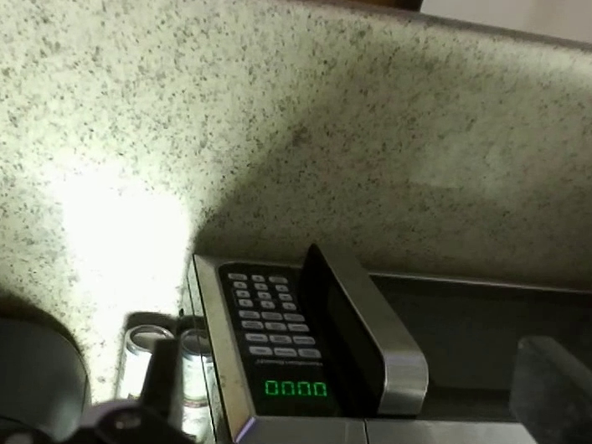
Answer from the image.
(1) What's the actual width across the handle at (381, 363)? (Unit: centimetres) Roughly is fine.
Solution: 6 cm
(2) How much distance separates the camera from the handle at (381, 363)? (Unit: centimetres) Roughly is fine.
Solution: It's 41 cm away.
